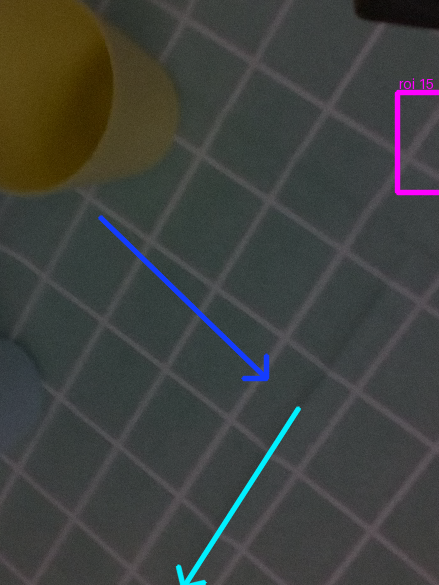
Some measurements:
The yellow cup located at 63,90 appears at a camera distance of 34.7 cm.
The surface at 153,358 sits 37.1 cm from the camera.
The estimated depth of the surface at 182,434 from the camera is 37.0 cm.
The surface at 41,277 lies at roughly 38.8 cm from the camera.
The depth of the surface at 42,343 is 39.1 cm.
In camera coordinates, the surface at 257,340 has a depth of 35.3 cm.
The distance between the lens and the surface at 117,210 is 36.9 cm.
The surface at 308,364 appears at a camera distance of 34.7 cm.
